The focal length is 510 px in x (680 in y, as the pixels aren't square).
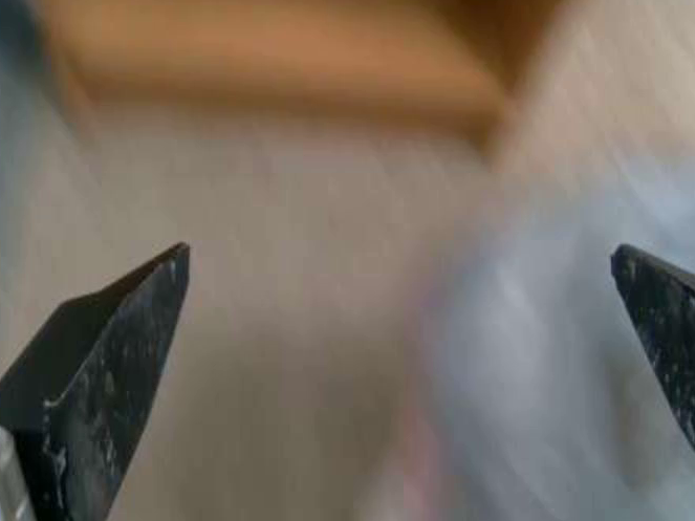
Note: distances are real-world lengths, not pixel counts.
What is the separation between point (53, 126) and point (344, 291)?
10.39 inches

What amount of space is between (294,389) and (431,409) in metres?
0.111

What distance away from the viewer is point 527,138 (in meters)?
0.555

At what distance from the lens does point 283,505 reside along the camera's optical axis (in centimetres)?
36.4

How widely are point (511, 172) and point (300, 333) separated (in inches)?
10.35

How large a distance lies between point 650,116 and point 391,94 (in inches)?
14.35

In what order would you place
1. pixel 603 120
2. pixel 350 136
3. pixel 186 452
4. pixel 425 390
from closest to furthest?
1. pixel 186 452
2. pixel 425 390
3. pixel 350 136
4. pixel 603 120

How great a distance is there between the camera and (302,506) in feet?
1.204

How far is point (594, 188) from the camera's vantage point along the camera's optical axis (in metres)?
0.548

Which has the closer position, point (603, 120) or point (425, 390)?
point (425, 390)

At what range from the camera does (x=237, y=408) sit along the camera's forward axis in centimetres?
38.0

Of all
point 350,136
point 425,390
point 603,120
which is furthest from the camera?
point 603,120

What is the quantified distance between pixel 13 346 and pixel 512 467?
1.244ft

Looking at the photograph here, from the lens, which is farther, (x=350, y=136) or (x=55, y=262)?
(x=350, y=136)

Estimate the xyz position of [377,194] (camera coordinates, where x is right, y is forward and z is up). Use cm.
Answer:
(2.8, 47.4, 4.6)

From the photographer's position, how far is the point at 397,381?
16.39 inches

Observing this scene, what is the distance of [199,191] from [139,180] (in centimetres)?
4.8

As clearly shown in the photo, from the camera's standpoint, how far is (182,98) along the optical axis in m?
0.453

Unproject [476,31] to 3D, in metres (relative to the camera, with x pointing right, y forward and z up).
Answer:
(0.122, 0.482, 0.163)

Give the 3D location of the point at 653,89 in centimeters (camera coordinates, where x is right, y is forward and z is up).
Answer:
(38.8, 64.0, 16.3)

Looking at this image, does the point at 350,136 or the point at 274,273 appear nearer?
the point at 274,273

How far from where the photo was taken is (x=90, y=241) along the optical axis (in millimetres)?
400

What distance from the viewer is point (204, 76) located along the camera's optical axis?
43.4 centimetres
